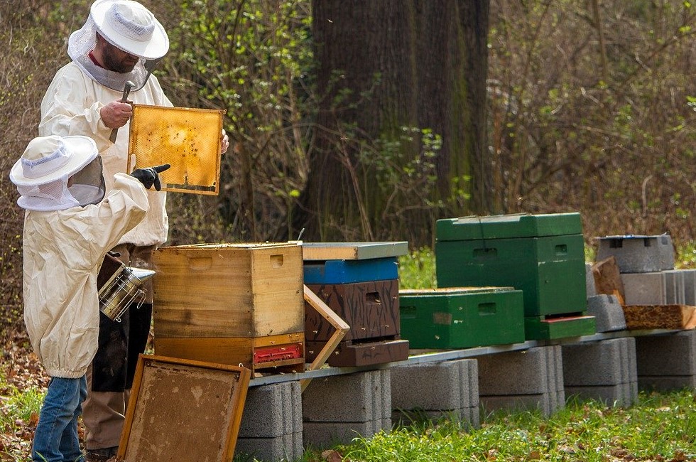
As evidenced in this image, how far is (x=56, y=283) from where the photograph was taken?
7734 mm

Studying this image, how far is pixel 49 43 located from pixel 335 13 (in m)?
4.88

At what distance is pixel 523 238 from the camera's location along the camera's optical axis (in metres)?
11.4

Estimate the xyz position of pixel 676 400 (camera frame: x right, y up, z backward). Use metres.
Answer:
(2.02, -1.04, -12.58)

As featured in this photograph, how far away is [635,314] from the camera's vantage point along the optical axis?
1280 cm

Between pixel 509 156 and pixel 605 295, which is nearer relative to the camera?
pixel 605 295

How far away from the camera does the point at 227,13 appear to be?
1939 centimetres

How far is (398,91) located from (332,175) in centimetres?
107

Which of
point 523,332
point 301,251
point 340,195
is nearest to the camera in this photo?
point 301,251

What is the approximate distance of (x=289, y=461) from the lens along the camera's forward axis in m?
8.73

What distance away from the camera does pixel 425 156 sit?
20.8 metres

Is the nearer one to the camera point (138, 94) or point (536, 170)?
point (138, 94)

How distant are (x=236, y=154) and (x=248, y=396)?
1265 cm

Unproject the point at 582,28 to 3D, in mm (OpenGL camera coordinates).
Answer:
(3449, 2969, -30125)

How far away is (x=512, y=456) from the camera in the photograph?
31.3 feet

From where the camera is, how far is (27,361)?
13977mm

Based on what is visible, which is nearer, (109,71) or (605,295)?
(109,71)

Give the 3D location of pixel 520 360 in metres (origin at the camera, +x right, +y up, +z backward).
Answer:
(0.97, -0.73, -11.56)

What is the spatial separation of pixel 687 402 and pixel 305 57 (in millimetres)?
9731

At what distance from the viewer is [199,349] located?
8586mm

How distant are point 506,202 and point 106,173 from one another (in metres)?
17.9

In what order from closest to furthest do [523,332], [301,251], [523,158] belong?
[301,251]
[523,332]
[523,158]

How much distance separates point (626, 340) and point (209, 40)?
7.78 meters
